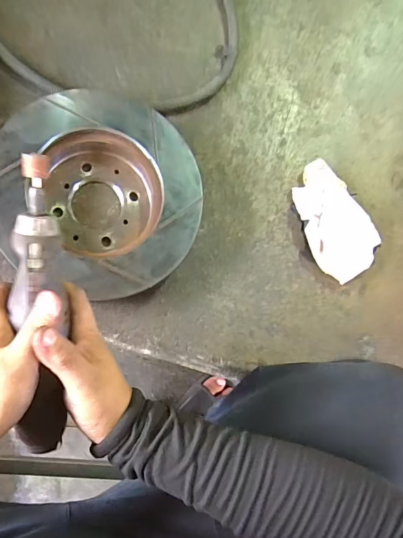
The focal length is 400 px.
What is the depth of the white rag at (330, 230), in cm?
54.2
